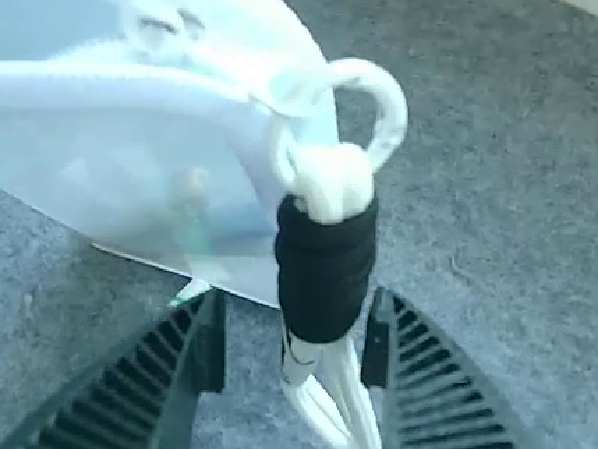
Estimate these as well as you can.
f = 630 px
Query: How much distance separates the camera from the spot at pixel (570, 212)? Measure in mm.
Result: 323 mm.
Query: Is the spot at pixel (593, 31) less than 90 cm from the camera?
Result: Yes.
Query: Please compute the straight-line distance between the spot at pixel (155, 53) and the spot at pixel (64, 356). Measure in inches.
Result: 8.3 in.
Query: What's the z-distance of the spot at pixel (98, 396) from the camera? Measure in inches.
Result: 3.7 in.
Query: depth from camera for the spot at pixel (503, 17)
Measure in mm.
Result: 425 mm.
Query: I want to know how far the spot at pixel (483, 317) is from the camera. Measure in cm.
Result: 28.6 cm.
